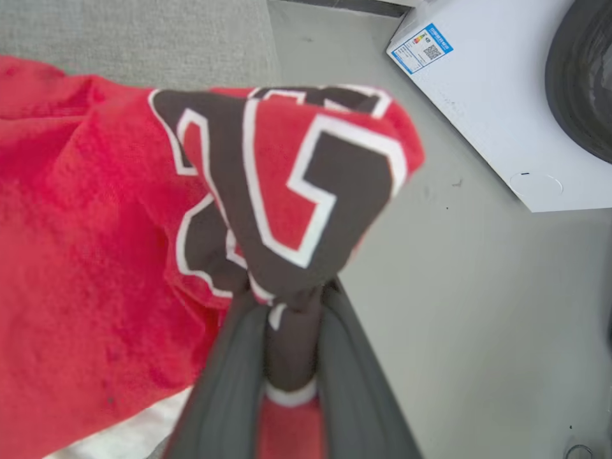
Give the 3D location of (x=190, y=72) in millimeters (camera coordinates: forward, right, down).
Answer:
(174, -66, -91)

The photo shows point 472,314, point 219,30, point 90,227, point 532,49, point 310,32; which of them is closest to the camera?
point 90,227

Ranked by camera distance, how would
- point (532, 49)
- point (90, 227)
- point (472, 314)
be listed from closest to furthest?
point (90, 227) < point (532, 49) < point (472, 314)

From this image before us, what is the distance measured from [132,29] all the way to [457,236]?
0.728 m

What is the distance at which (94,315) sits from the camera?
0.437ft

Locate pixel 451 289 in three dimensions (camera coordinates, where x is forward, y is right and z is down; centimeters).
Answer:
(70.2, 31.5, 12.9)

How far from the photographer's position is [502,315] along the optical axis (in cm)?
76.8

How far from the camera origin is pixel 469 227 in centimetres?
74.6

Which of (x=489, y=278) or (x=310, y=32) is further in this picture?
(x=489, y=278)

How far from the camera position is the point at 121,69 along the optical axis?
15.2 cm

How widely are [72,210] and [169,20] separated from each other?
0.381ft

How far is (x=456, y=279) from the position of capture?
714 millimetres

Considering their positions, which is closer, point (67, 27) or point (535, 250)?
point (67, 27)

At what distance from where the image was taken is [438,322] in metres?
0.677

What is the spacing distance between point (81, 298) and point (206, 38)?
0.517 ft

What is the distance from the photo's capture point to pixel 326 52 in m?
0.601

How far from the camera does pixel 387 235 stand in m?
0.638

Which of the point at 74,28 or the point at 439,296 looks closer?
the point at 74,28

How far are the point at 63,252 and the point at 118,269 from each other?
0.081 feet

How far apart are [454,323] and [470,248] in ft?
0.574

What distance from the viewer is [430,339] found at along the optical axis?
2.179 feet

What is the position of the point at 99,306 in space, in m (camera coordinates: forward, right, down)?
(0.134, -0.093, 0.035)

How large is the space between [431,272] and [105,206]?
663 mm
